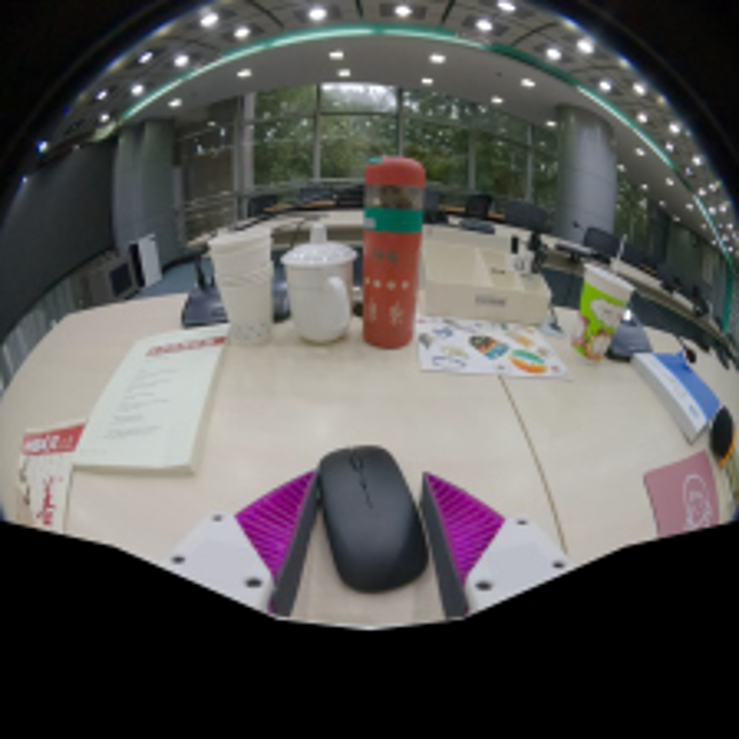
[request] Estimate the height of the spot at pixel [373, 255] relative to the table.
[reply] Its height is 114 mm.
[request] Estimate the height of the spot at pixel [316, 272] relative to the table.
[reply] It's 99 mm up.
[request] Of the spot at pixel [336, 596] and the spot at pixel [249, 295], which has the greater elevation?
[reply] The spot at pixel [249, 295] is higher.
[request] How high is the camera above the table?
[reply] The camera is at 188 mm.
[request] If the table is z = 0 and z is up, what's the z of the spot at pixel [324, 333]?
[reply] It's 21 mm up.
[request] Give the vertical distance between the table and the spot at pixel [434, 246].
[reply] It's 91 mm up.
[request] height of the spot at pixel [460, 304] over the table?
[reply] Its height is 24 mm.
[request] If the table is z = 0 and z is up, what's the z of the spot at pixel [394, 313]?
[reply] It's 49 mm up.
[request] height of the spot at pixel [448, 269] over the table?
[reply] Its height is 61 mm.
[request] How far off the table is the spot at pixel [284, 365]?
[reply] It's 0 mm up.
